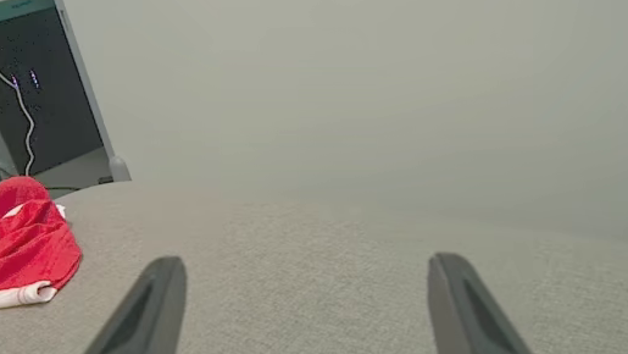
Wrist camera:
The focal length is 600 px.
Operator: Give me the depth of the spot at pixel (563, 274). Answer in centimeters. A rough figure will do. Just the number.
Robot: 36
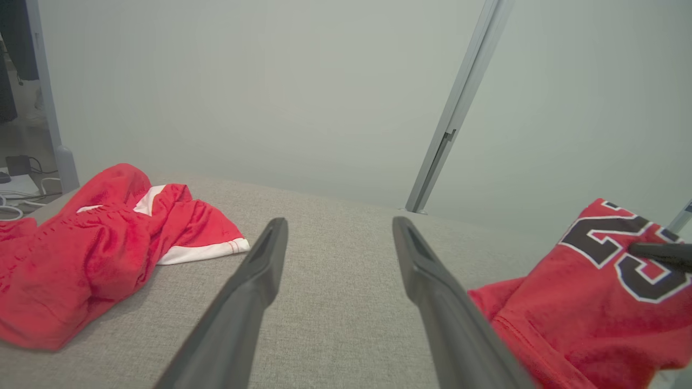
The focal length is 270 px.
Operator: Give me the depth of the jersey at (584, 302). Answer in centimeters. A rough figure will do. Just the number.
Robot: 21
